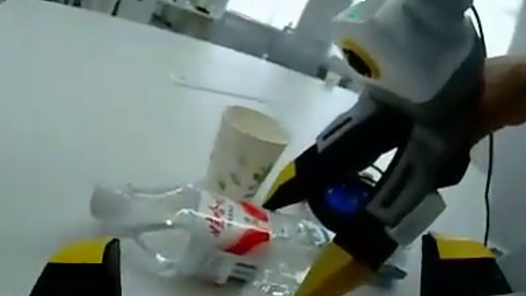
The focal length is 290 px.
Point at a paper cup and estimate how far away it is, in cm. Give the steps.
Location: (250, 141)
Edges: (214, 144), (274, 164)
Apparent size = √((274 − 214)² + (164 − 144)²) = 63 px
Actual size ≈ 5.6 cm
Distance = focal length × actual size ÷ apparent size = 290 × 5.6 ÷ 63 = 25.8 cm
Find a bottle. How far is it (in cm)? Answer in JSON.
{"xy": [193, 232], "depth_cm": 15.3}
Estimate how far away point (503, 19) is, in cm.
179.1
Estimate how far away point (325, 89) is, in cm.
144.5
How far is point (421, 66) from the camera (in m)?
0.120
